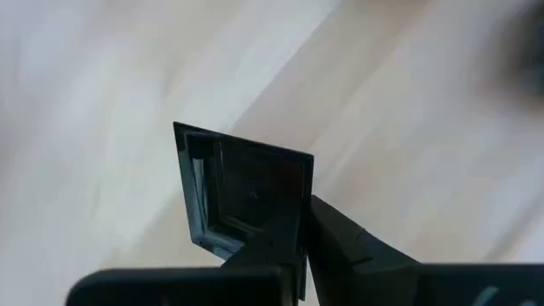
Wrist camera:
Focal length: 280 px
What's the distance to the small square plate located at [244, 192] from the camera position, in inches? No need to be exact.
around 4 inches
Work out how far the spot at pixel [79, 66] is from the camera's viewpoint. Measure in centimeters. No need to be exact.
around 17 centimeters
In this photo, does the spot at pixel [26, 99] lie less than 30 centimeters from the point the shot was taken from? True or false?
true
